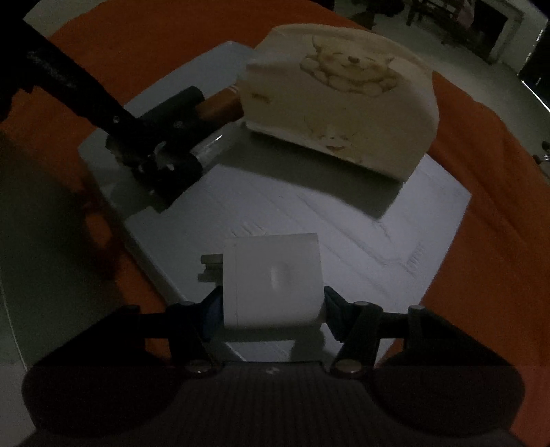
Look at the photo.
1. Point to the can. Not visible? Then just say n/a.
n/a
2. Of the point at [132, 229] and the point at [261, 306], which has the smaller depth? Answer in a sentence.
The point at [261, 306] is closest.
3. Camera-to-white board @ [344, 233] range? A rough figure will do. Answer in a sentence. Not visible? Then just say n/a.
It's 17cm away.
4. Where along the depth axis is the point at [366, 22], counting from the camera? A rough figure will do. Tell me briefly.
Around 103cm.
5. Locate a white plug-in charger and estimate the distance from the camera (centimetres). Not visible? Then just say n/a.
[272, 278], 13cm
